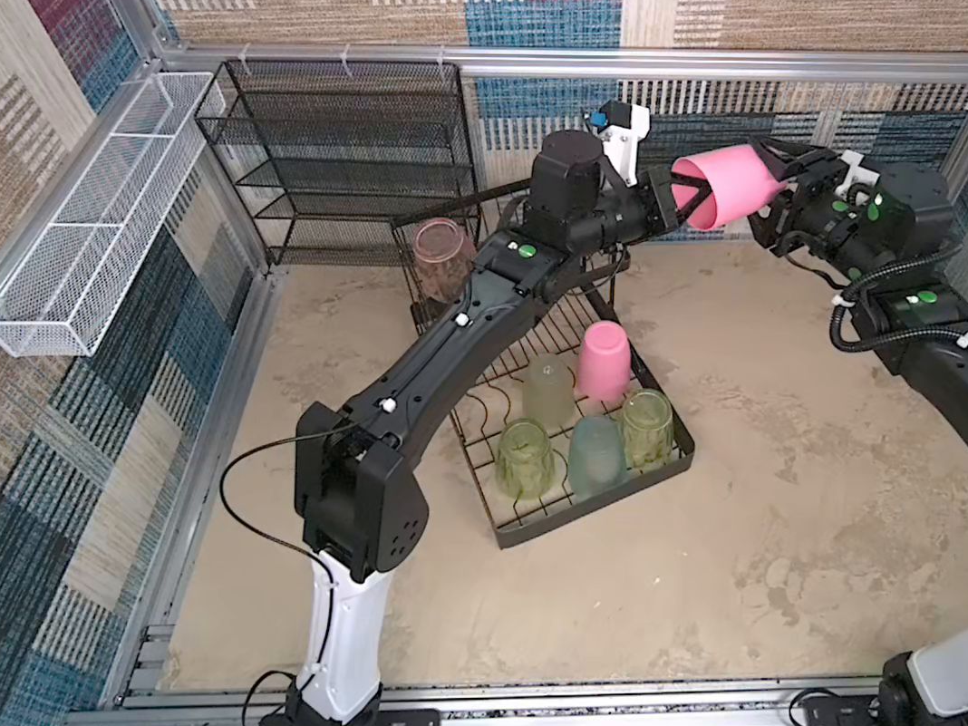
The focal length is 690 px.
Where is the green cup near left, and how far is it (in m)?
(526, 459), 0.886 m
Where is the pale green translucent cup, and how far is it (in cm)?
(549, 379), 92.7 cm
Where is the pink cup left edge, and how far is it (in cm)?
(605, 344), 94.5 cm
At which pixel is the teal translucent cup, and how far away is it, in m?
(597, 450), 0.855 m
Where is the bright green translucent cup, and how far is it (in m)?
(646, 422), 0.893 m
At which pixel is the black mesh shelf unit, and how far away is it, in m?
(314, 153), 1.114 m
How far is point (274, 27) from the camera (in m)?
0.943
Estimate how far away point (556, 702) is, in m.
0.789
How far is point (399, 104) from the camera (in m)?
1.040
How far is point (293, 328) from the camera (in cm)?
113.6
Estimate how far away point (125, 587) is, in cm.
88.2
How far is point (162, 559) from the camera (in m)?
0.942
